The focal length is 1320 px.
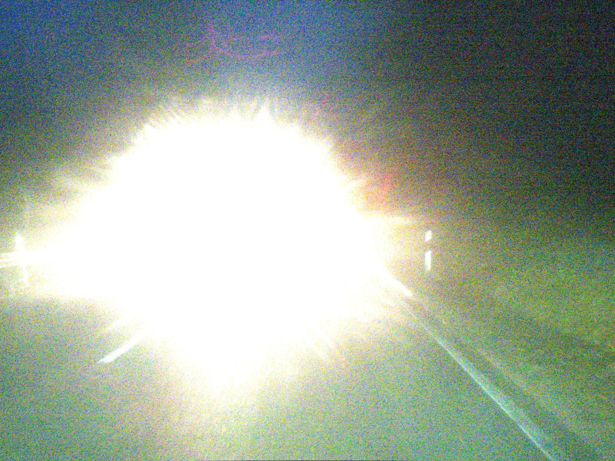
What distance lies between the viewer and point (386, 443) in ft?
28.6

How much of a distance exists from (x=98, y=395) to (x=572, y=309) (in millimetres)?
8089

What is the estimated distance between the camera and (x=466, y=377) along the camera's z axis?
1224 centimetres

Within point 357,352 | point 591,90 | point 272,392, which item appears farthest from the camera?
point 591,90

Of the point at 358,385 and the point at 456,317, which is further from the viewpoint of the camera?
the point at 456,317

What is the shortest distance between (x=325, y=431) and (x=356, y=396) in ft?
5.84

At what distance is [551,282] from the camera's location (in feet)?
65.6

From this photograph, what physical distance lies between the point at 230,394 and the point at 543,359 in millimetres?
3079

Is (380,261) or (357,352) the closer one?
(357,352)

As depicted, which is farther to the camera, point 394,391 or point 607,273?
point 607,273

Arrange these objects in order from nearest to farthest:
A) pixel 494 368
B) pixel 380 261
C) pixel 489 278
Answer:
pixel 494 368 → pixel 489 278 → pixel 380 261

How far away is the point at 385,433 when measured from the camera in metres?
8.92

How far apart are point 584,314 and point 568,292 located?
3.92 ft

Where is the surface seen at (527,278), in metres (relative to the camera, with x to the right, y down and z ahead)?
(3.60, 0.78, 21.57)

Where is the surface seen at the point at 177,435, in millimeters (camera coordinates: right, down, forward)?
(-875, 1366, 8830)

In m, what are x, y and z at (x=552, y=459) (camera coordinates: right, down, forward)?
(1.50, 1.39, 8.04)

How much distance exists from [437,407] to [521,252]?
16.0m

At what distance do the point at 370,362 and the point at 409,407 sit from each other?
3360 millimetres

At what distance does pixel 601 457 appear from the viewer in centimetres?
813

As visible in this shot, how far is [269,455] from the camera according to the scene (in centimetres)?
811

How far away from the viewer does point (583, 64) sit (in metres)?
28.2

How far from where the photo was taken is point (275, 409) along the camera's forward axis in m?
10.1

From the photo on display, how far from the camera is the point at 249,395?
34.4 ft
